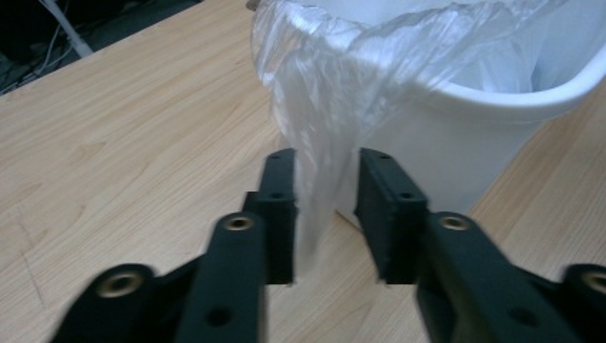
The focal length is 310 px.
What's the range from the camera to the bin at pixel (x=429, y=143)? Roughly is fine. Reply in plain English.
The bin at pixel (x=429, y=143) sits about 13 cm away.
